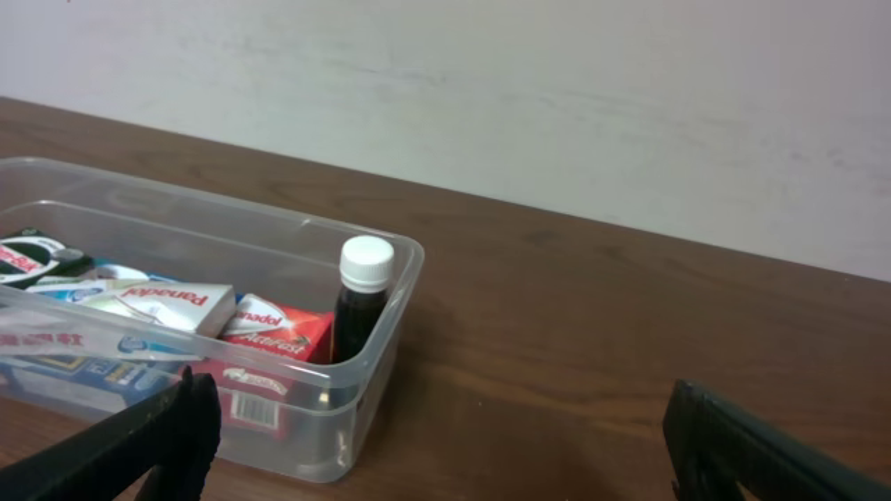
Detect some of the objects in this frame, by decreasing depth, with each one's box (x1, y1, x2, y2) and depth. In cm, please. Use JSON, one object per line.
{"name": "clear plastic bin", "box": [0, 159, 423, 483], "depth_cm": 33.5}
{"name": "black and green package", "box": [0, 228, 92, 289], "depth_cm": 30.9}
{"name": "dark bottle with white cap", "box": [331, 235, 394, 363], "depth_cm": 24.8}

